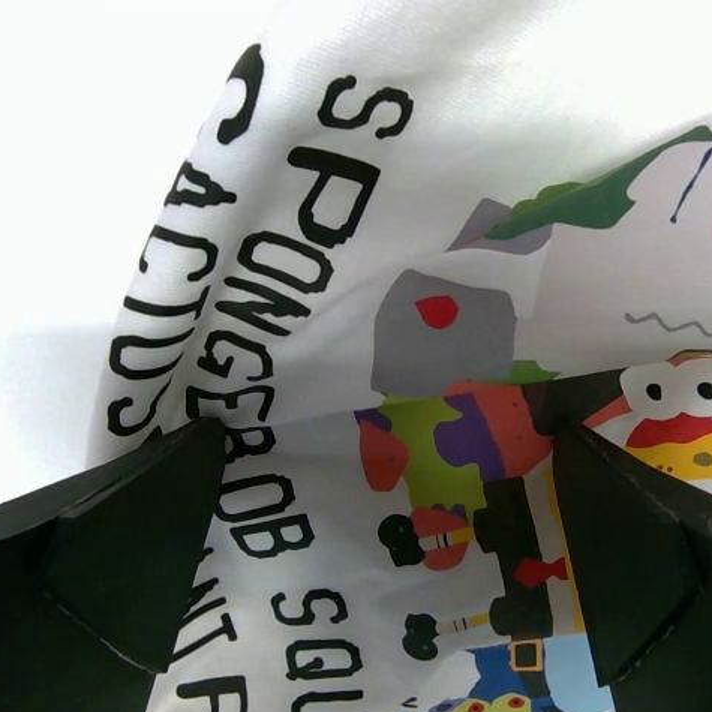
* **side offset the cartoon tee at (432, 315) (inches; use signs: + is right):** 0.4
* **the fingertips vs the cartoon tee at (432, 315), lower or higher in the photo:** lower
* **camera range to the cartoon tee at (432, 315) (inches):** 4.7
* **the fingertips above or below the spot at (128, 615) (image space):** above
